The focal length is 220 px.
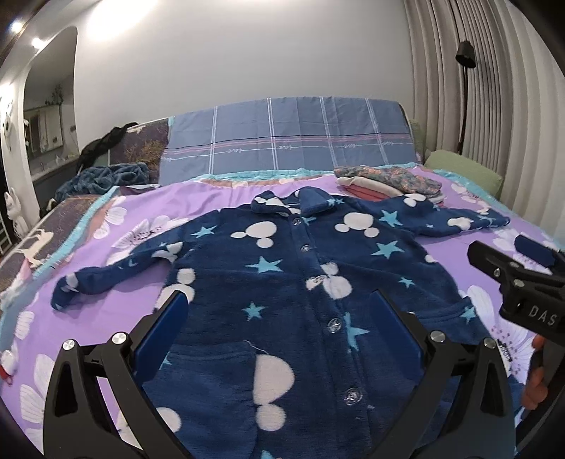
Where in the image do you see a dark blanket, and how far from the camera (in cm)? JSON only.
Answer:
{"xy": [102, 176], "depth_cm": 82.1}

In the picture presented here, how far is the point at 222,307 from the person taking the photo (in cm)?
25.1

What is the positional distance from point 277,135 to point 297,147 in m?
0.124

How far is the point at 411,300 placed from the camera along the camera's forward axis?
230 mm

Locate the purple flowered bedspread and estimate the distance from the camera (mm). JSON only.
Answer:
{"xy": [116, 293], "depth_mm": 285}

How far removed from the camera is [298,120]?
1.082m

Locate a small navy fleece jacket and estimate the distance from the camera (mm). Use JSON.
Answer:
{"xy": [282, 282], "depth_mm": 288}

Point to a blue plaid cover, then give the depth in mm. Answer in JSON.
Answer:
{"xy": [289, 137], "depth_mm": 1062}

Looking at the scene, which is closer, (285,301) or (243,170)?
(285,301)

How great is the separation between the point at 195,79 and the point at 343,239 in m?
1.347

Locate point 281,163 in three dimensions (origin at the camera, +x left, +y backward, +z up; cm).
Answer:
(-0.2, -102.6, 32.0)

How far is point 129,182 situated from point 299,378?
115.7 centimetres

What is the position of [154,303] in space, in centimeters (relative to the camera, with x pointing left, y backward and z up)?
(18.4, -26.6, -10.8)

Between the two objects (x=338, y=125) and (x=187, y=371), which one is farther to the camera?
(x=338, y=125)

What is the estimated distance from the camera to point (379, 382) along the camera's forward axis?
14.9cm

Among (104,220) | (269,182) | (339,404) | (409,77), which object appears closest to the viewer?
(339,404)

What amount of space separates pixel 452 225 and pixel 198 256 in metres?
0.510

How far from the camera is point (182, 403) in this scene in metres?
0.136

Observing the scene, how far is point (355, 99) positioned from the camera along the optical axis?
44.15 inches

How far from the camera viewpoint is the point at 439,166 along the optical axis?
39.38 inches

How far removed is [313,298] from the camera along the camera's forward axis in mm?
254
